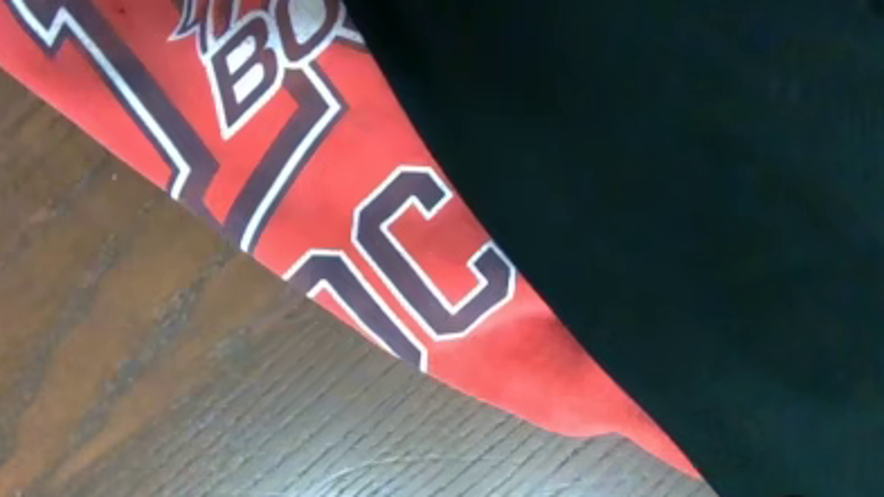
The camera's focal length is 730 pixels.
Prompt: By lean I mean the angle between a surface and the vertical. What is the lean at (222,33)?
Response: 88 degrees

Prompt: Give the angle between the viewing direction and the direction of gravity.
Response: 7 degrees

